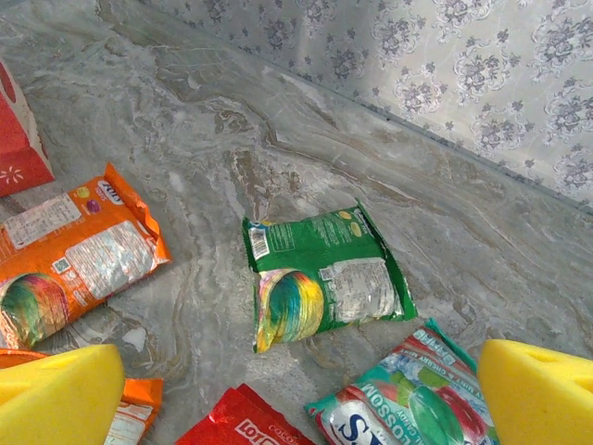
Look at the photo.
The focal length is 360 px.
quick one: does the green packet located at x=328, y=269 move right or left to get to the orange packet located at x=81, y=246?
left

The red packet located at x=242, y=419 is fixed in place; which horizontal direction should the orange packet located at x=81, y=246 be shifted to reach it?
right

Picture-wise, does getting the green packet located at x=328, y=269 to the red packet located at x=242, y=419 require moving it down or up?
down

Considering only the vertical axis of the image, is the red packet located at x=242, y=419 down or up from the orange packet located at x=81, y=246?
down

